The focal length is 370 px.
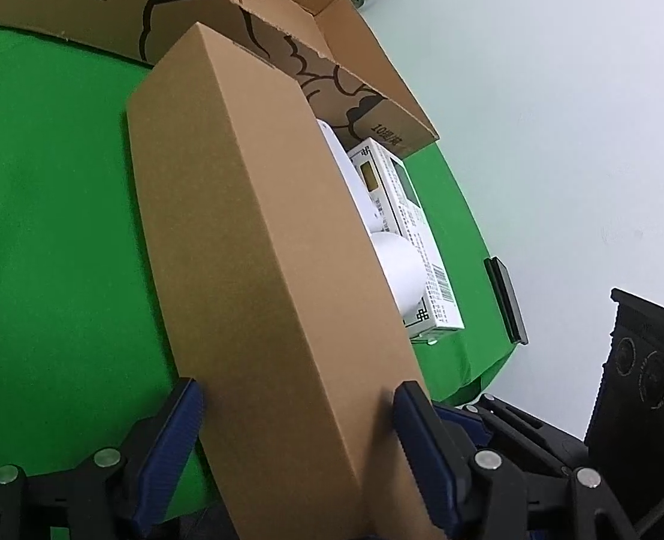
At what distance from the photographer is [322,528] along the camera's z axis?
0.091 metres

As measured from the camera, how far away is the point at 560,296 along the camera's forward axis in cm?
64.3

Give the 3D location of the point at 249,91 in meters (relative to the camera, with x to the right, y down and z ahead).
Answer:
(-0.035, -0.080, 0.147)

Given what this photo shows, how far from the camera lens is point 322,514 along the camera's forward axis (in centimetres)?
9.2

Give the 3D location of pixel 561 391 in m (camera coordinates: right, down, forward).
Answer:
(0.474, 0.237, 0.614)

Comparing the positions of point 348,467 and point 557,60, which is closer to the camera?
point 348,467

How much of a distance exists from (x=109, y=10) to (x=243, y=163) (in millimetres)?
142

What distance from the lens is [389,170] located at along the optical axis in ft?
1.060

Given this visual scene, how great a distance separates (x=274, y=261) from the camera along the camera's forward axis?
10.9 cm

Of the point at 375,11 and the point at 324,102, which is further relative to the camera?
the point at 375,11

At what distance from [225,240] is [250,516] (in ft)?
0.316

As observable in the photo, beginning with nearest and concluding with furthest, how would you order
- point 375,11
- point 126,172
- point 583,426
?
1. point 126,172
2. point 583,426
3. point 375,11

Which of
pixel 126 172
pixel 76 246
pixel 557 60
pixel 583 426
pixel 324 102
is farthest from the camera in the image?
pixel 557 60

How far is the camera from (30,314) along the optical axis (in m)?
0.093

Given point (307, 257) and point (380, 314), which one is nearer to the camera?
point (307, 257)

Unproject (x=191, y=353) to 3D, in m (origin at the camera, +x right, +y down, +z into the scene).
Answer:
(-0.050, 0.030, 0.122)

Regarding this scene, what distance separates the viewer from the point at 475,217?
0.777 meters

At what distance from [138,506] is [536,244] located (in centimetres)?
79.2

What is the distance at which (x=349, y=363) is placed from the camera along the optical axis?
11.3cm

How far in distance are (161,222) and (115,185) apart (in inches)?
1.24

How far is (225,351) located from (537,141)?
2.699 ft

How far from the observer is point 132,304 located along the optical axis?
0.419 feet

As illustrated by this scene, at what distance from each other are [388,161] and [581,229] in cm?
54.5
